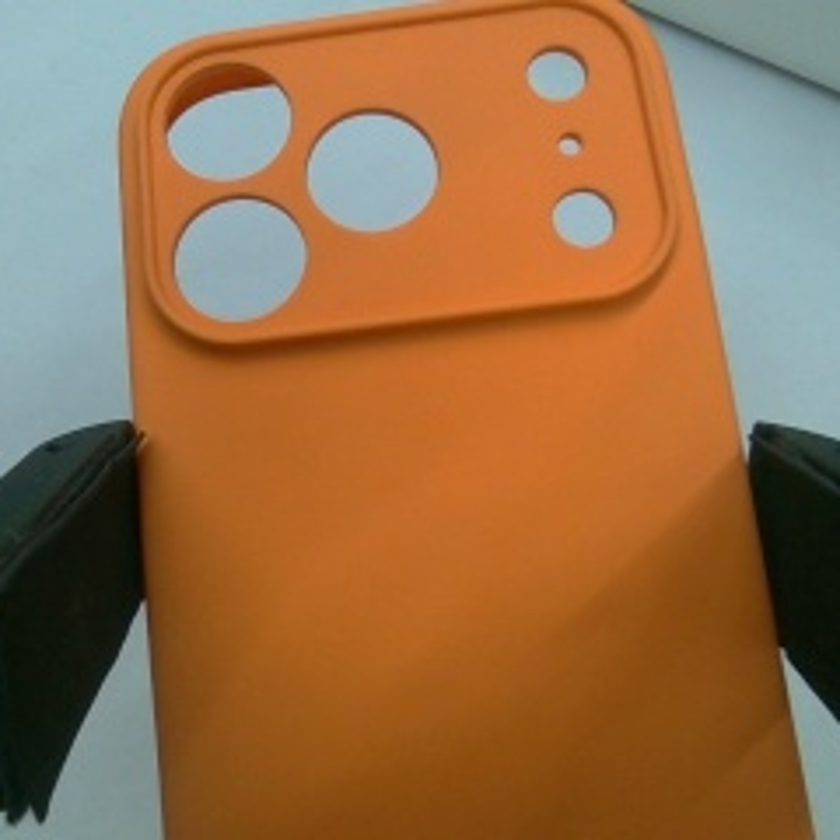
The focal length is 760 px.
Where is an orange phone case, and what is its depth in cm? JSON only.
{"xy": [467, 656], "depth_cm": 8.2}
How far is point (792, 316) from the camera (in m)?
0.239
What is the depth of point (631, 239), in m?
0.087
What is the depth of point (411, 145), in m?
0.280
